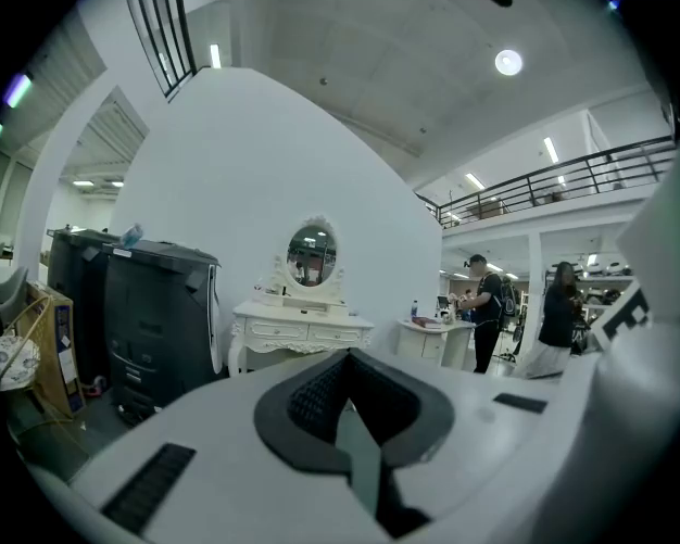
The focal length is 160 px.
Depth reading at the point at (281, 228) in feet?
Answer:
4.4
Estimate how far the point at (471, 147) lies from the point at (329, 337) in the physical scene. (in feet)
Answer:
18.0
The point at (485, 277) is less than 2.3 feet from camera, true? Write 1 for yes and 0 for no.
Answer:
0
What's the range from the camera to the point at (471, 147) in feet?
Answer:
9.7
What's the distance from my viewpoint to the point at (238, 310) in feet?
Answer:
3.1
